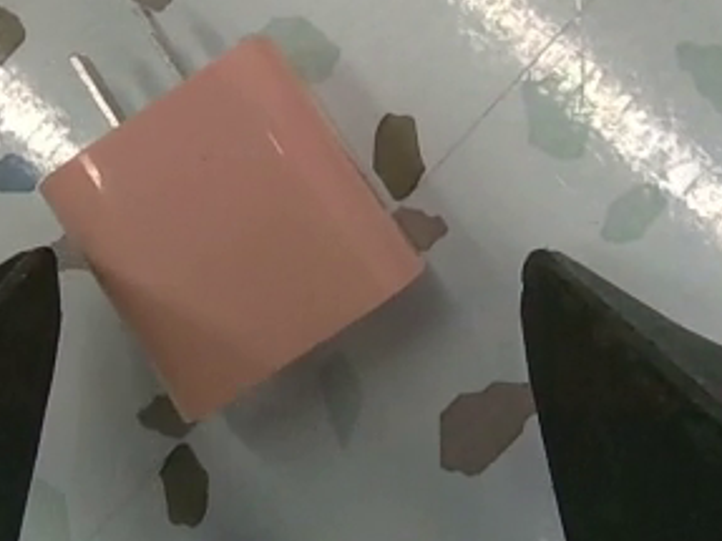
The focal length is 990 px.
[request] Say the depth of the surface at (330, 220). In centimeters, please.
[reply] 13.8 cm.
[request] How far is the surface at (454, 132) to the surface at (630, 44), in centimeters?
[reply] 3.1 cm.
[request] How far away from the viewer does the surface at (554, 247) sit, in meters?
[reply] 0.163 m.
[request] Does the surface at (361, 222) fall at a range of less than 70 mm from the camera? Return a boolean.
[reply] False
